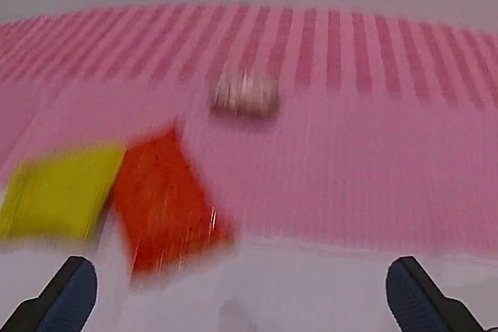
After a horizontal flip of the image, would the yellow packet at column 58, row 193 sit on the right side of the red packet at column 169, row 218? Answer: Yes
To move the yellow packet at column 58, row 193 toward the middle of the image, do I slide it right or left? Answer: Right
